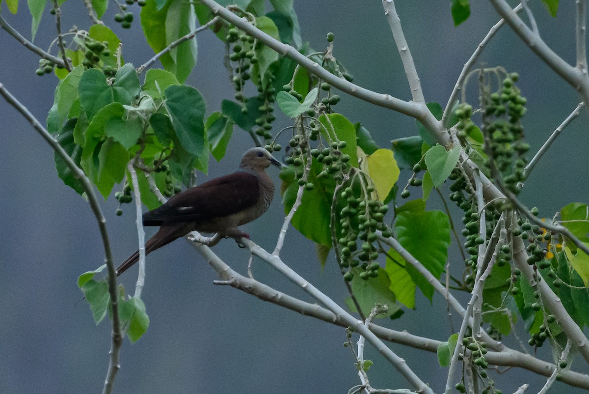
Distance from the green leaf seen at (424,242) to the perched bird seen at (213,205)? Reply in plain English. As the crow flies, the perched bird seen at (213,205) to the green leaf seen at (424,242) is 39cm.
